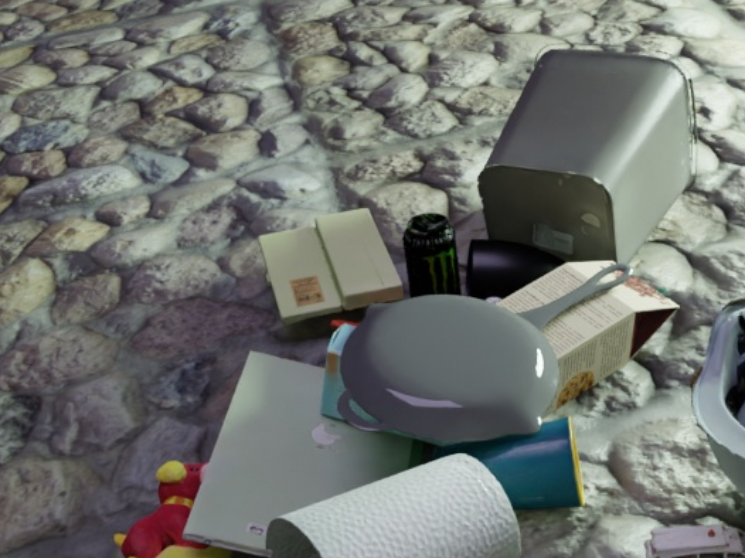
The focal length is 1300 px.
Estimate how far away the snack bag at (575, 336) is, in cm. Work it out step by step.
Opposite edges: (495, 303), (677, 309)
True span ≈ 17.8 cm
Apparent span = √((677 − 495)² + (309 − 303)²) = 182 px
Depth = focal length × true span / apparent span = 1300 × 17.8 / 182 = 127.1 cm
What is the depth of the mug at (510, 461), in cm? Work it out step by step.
Opposite edges: (434, 456), (571, 421)
True span ≈ 12.1 cm
Apparent span = √((571 − 434)² + (456 − 421)²) = 141 px
Depth = focal length × true span / apparent span = 1300 × 12.1 / 141 = 111.6 cm
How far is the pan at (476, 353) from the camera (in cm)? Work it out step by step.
Opposite edges: (332, 334), (623, 282)
True span ≈ 26.8 cm
Apparent span = √((623 − 332)² + (334 − 282)²) = 296 px
Depth = focal length × true span / apparent span = 1300 × 26.8 / 296 = 117.7 cm
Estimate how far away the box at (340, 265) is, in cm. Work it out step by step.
Opposite edges: (268, 279), (387, 250)
True span ≈ 13.5 cm
Apparent span = √((387 − 268)² + (279 − 250)²) = 122 px
Depth = focal length × true span / apparent span = 1300 × 13.5 / 122 = 143.9 cm
